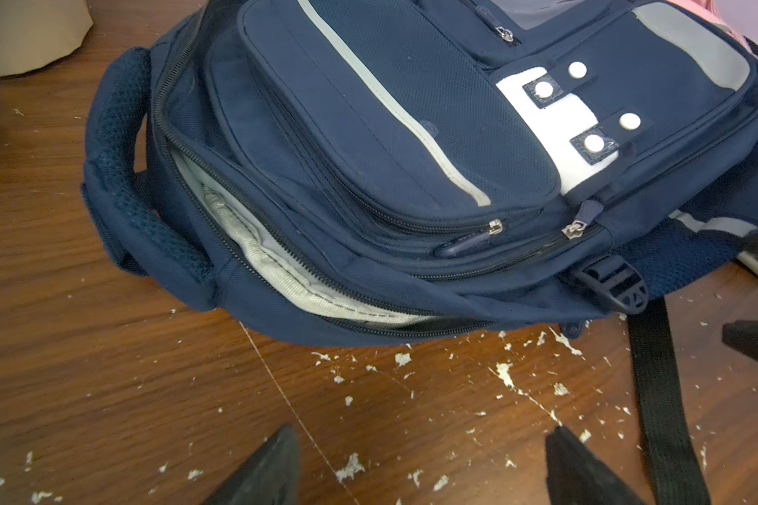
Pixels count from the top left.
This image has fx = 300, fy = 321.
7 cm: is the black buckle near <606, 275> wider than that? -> No.
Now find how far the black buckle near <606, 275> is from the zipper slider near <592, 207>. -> Close to 4 cm.
